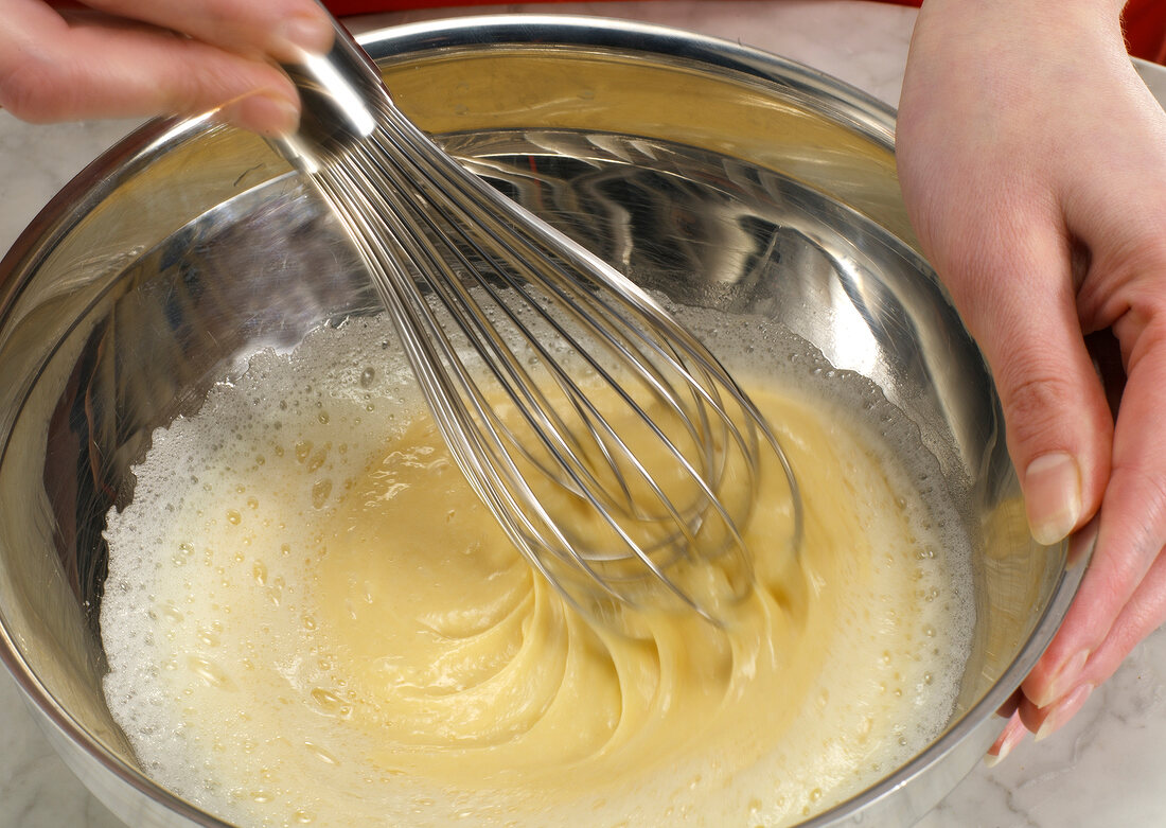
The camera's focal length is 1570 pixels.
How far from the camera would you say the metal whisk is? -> The metal whisk appears at a camera distance of 34.8 centimeters.
